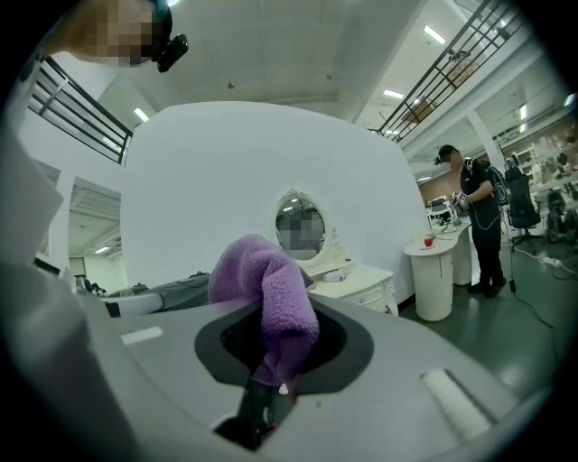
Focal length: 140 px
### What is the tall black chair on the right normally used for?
It is normally used for sitting at a desk while working.

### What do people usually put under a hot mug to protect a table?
A coaster

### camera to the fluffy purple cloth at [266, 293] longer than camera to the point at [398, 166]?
Nope.

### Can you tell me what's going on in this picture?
A gripper holds a fluffy purple cloth above a grey surface in a large white room, with a person leaning in at the upper left and another in dark clothes standing at the right.

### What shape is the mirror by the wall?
Oval

